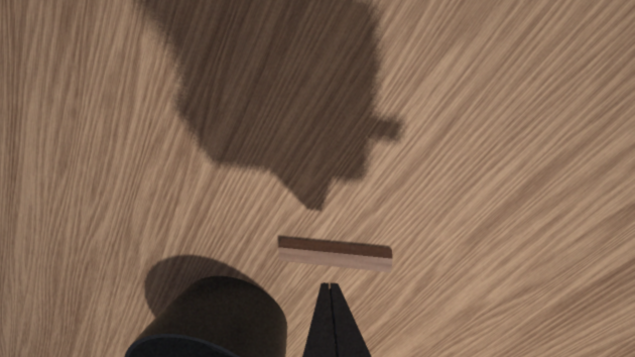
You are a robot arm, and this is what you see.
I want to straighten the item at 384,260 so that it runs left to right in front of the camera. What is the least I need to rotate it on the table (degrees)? approximately 0°
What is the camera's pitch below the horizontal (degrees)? approximately 64°
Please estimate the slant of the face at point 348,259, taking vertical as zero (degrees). approximately 88°
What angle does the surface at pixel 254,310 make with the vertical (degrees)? approximately 9°
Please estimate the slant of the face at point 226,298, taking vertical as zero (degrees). approximately 9°
